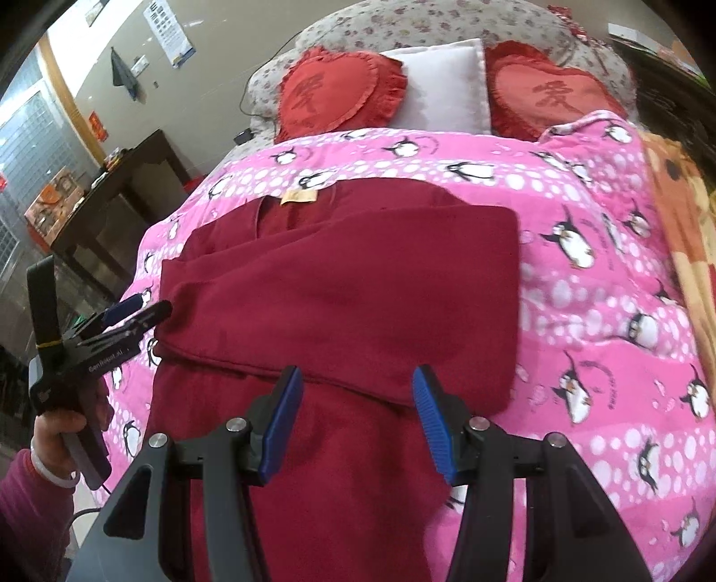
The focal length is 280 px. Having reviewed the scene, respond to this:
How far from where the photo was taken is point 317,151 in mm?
377

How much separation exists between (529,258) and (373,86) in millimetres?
535

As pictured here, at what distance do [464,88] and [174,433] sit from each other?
32.74 inches

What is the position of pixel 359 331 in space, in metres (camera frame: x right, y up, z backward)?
(0.000, -0.021, -0.191)

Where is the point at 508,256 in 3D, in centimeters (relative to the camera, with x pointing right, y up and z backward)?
(9.9, 2.9, -16.2)

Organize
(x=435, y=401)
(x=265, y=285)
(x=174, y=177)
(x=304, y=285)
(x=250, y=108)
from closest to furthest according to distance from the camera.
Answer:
(x=435, y=401) < (x=304, y=285) < (x=265, y=285) < (x=250, y=108) < (x=174, y=177)

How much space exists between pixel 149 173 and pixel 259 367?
211.9 cm

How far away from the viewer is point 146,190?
61.82 inches

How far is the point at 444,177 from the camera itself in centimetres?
24.0

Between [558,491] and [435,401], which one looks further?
[435,401]

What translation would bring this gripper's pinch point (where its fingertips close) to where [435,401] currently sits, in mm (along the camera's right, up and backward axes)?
(25, 2, 42)

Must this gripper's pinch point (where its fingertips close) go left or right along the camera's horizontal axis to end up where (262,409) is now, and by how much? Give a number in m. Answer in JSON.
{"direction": "left", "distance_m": 0.033}

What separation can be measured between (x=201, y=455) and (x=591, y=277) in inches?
10.51

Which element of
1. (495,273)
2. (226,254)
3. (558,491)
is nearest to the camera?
(558,491)

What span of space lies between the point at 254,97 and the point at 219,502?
3.488 ft

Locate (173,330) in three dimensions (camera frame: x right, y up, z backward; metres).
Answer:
(-0.206, -0.033, -0.254)

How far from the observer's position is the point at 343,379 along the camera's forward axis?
18.8 centimetres

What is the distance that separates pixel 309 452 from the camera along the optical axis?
0.575 ft

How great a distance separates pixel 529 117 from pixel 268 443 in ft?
2.500

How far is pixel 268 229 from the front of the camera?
28.1 centimetres

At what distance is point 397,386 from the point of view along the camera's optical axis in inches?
6.55

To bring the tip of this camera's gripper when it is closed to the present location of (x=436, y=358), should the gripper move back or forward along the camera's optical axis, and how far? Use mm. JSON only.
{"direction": "forward", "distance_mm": 32}

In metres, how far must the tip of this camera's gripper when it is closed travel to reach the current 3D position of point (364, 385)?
0.054

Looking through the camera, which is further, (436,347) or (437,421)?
(436,347)

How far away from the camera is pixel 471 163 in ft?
0.810

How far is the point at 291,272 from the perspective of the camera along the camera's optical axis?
0.733ft

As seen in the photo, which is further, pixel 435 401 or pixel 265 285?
pixel 265 285
